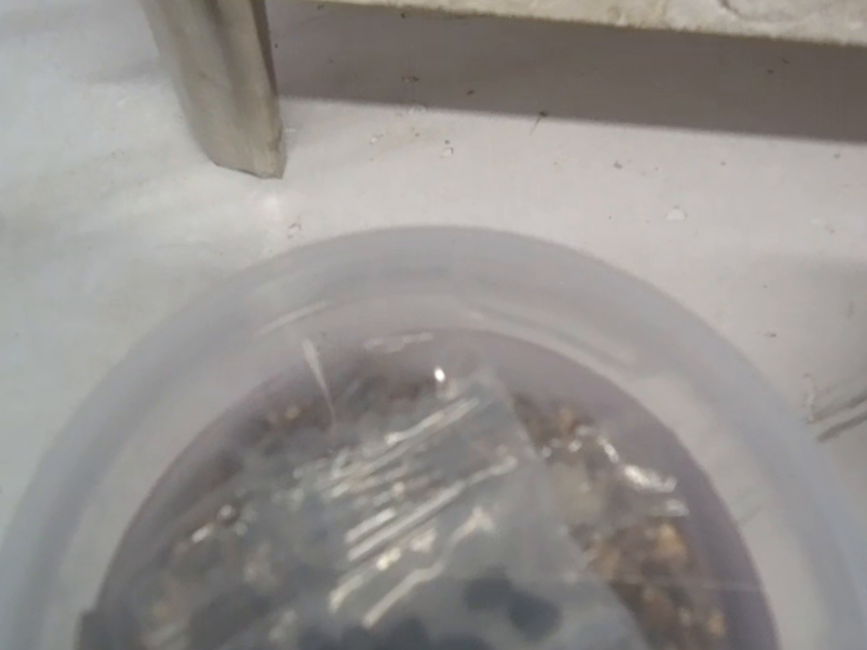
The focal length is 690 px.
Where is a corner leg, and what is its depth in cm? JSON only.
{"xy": [212, 35], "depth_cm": 12.9}
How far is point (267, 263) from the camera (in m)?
0.147
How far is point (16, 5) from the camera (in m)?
0.190
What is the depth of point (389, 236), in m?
0.152
